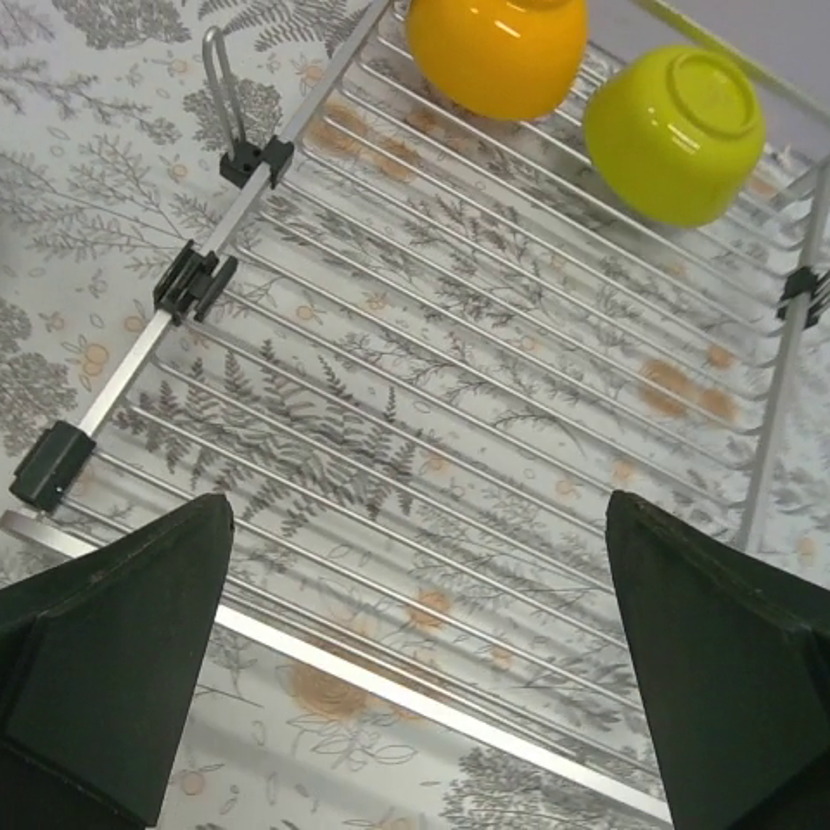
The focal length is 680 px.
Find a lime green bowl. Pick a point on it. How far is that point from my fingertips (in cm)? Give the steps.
Where the fingertips would meet: pixel (417, 510), depth: about 14.9 cm
Lime green bowl: pixel (675, 125), depth: about 37.3 cm
Ahead = object depth - fingertip depth = 37.3 - 14.9 = 22.4 cm
Right of the fingertips: about 14.0 cm
Down from the fingertips: about -18.4 cm
Straight-line distance = sqrt(ahead^2 + right^2 + down^2) = sqrt(22.4^2 + 14.0^2 + (-18.4)^2) = 32.2 cm
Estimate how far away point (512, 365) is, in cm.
40.6
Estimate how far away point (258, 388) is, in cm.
35.6
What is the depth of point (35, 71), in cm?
37.0
